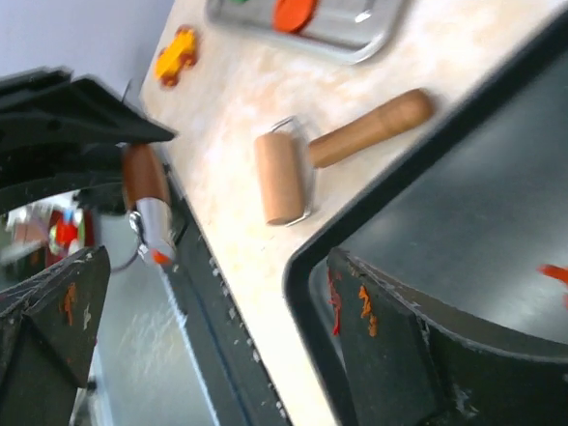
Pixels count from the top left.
To get to the yellow toy, which way along the depth axis does the wooden roller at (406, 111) move, closer to the camera or farther from it?
Farther
which way does the wooden roller need to move to get to the yellow toy? left or right?
Left
